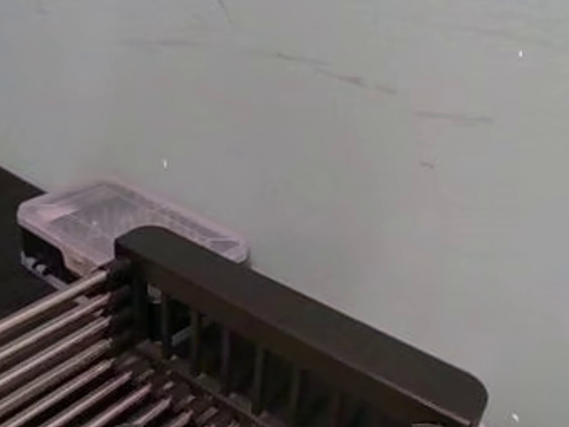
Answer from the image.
what's the real distance point (123, 359) to point (5, 355)
I need it in millimeters. No need to be exact.
Answer:
84
Find the depth of point (358, 29). I need it in millimeters. No need to be exact.
Answer:
358
how far away is point (263, 64) from the camera in this shot
I need it in millimeters. No need to be exact.
Answer:
408
Work out how far point (216, 278) is from the camera's viewpoint. I need it in millimeters. No need to be exact.
Answer:
342
